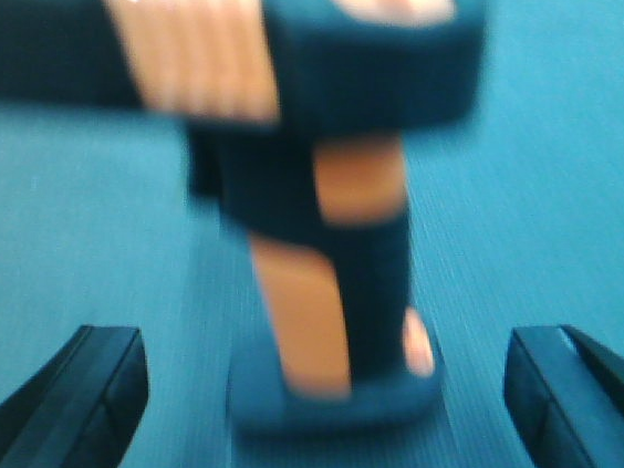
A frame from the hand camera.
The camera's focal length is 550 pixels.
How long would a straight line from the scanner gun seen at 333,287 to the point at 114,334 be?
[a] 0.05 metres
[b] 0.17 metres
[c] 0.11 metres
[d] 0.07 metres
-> a
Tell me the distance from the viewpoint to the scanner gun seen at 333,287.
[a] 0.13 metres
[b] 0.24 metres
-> a
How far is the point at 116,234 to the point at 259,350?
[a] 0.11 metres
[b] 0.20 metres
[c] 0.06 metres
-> a
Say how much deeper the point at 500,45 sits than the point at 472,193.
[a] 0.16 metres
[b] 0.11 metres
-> b
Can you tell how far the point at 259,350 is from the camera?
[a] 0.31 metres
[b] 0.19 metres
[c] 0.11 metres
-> b
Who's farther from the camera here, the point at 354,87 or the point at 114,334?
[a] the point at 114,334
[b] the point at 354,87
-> a
